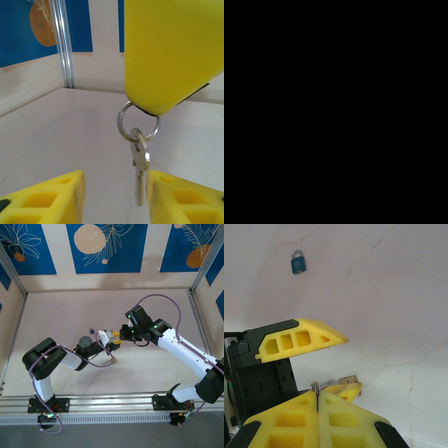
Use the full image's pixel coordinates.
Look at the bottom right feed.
Question: how wide the padlock near x=297, y=262 is, in cm? Digits only.
Answer: 2.6

Question: Compute the depth of the padlock near x=297, y=262 in camera coordinates. Give it in cm. Digits only.
Answer: 32.0

